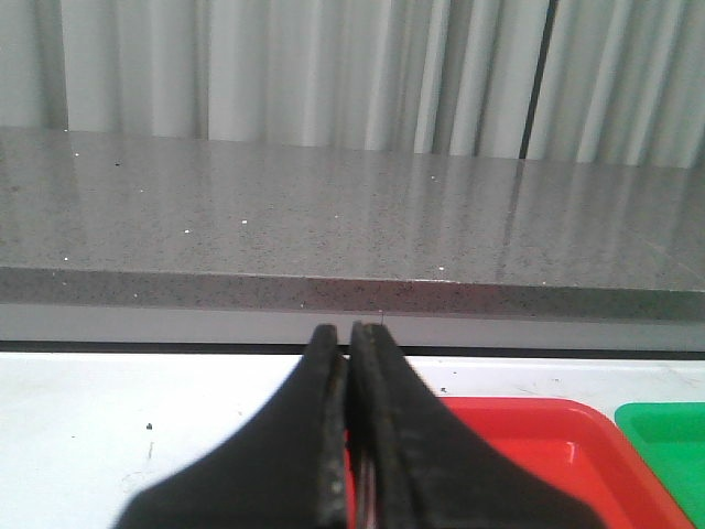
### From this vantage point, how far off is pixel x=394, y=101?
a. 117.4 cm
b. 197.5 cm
a.

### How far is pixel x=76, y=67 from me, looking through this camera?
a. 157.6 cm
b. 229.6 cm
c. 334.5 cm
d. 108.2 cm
d.

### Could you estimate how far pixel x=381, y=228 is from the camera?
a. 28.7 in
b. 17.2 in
a.

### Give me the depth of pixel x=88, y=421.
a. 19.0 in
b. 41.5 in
a.

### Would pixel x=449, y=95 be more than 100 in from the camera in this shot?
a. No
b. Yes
a.

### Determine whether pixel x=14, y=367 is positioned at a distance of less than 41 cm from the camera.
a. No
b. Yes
a.

